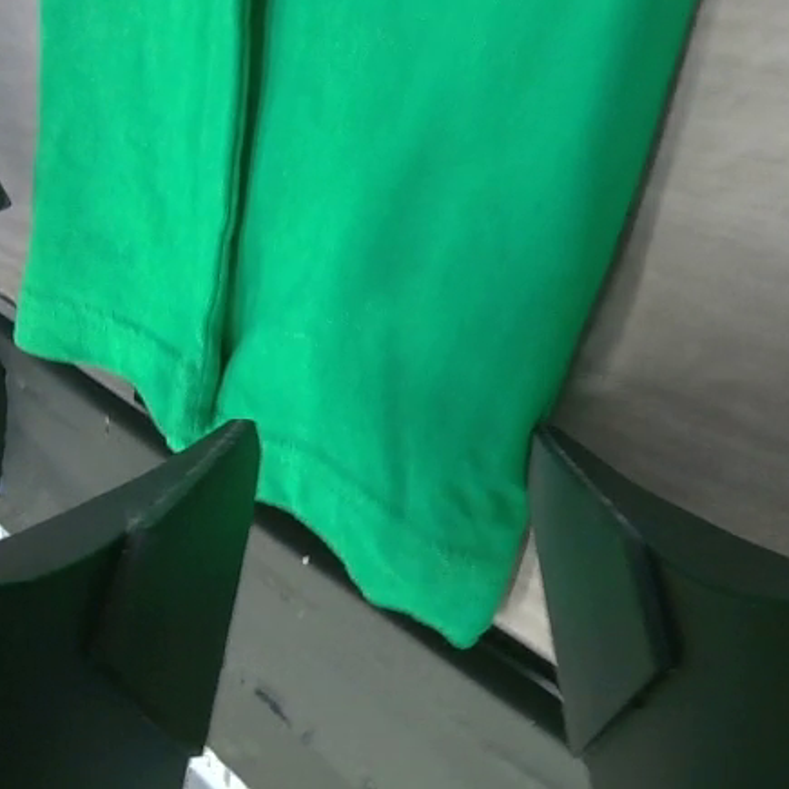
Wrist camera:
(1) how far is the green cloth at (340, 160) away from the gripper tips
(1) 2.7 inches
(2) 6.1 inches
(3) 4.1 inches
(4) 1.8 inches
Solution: (1) 2.7 inches
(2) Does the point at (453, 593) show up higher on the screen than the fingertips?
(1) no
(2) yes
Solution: (1) no
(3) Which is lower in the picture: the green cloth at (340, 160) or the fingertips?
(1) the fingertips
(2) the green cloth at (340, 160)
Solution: (1) the fingertips
